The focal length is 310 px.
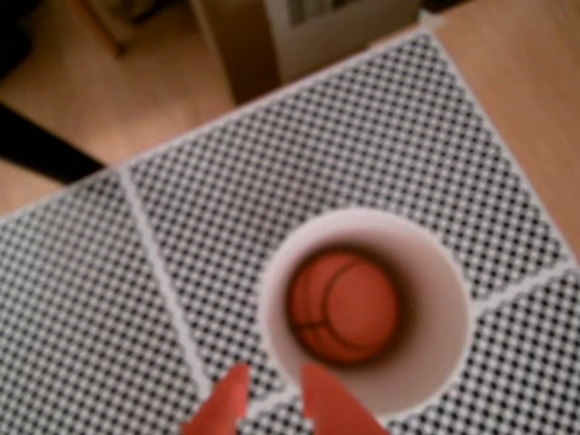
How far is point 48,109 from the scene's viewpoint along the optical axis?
80.9cm

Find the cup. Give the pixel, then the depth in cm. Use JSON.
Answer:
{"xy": [428, 358], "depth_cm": 14.5}

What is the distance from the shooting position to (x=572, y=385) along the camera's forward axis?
0.20 meters

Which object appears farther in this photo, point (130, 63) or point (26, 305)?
point (130, 63)

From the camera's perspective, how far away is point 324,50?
0.42 metres

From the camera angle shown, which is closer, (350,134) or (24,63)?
(350,134)

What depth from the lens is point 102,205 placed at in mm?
254

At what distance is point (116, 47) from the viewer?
810mm

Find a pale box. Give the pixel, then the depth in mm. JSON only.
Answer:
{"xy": [335, 31], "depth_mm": 396}

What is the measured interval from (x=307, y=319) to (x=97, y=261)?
182 millimetres

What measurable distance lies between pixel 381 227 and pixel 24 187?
3.035 feet

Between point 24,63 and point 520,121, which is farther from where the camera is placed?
point 24,63

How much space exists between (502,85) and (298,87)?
15.8 cm

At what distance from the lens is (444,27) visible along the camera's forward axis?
25.3cm

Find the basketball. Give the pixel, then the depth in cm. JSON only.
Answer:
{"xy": [344, 307], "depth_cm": 16.8}

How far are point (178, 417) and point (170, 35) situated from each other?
887 millimetres

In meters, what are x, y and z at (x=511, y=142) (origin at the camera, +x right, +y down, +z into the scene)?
(0.168, -0.060, 0.237)

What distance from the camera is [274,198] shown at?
24.5 centimetres

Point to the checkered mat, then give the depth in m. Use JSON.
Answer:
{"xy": [110, 317], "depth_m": 0.243}

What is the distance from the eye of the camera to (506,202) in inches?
8.95

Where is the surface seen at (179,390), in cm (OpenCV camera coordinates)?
(-7.9, 12.3, 23.1)
